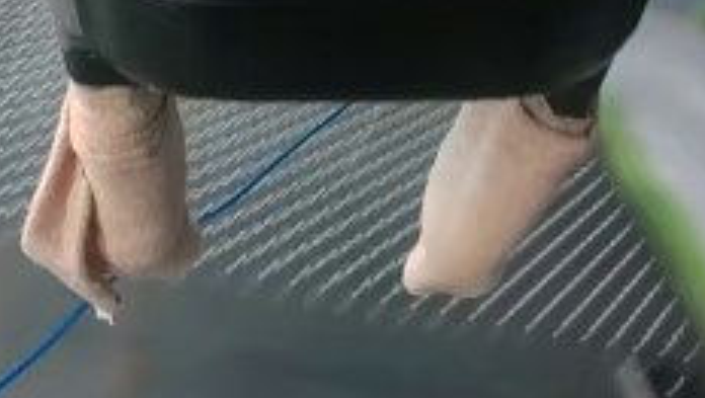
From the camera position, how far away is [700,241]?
777 millimetres

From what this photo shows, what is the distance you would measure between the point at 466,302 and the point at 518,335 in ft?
0.121

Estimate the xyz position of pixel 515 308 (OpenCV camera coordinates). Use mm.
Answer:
(104, 70, 611)

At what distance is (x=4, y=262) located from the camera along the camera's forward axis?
47.0cm

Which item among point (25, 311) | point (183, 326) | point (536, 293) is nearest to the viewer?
point (25, 311)

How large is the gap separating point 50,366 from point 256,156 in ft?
0.779

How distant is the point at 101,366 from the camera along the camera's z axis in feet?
1.457

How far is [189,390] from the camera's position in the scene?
1.494 ft

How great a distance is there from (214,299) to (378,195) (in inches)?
7.01

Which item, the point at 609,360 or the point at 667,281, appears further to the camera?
the point at 667,281

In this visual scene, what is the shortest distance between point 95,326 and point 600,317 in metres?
0.344

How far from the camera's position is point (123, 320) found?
472 mm

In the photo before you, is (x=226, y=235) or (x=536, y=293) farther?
(x=536, y=293)

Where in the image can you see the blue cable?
(13, 375)

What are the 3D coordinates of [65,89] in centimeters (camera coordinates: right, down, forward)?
(-19.2, -7.3, 60.3)

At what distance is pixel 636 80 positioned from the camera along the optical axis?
100.8 cm

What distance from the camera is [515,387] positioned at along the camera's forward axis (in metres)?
0.552

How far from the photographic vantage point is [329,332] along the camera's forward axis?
0.526 meters
